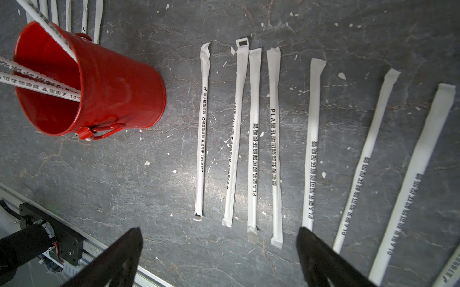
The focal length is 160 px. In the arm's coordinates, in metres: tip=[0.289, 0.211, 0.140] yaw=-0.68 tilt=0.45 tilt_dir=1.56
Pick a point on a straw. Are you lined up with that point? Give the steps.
Straw: at (37, 15)
Going straight down, the gripper lands at: (249, 172)
Gap right in the picture ≈ -0.127 m
Gap up in the picture ≈ 0.128 m
Picture right, in the arm's axes = (cos(yaw), sin(yaw)) = (cos(-0.68), sin(-0.68)) = (0.778, -0.629)
Picture up, in the arm's axes = (-sin(yaw), cos(yaw)) = (0.629, 0.778)
Move = gap right * picture right + gap up * picture up = -0.127 * (0.778, -0.629) + 0.128 * (0.629, 0.778) = (-0.018, 0.179) m
New position = tip + move = (0.289, 0.211) + (-0.018, 0.179) = (0.271, 0.390) m
Length of the move = sqrt((-0.018)^2 + 0.179^2) = 0.180 m
Lined up (within 0.02 m)? 0.180 >= 0.02, so no
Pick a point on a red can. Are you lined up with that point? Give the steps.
Red can: at (120, 85)
Going straight down, the gripper lands at: (249, 172)
Gap right in the picture ≈ -0.127 m
Gap up in the picture ≈ 0.098 m
Picture right, in the arm's axes = (cos(yaw), sin(yaw)) = (cos(-0.68), sin(-0.68)) = (0.778, -0.629)
Picture up, in the arm's axes = (-sin(yaw), cos(yaw)) = (0.629, 0.778)
Move = gap right * picture right + gap up * picture up = -0.127 * (0.778, -0.629) + 0.098 * (0.629, 0.778) = (-0.037, 0.156) m
New position = tip + move = (0.289, 0.211) + (-0.037, 0.156) = (0.252, 0.367) m
Length of the move = sqrt((-0.037)^2 + 0.156^2) = 0.160 m
Lined up (within 0.02 m)? 0.160 >= 0.02, so no
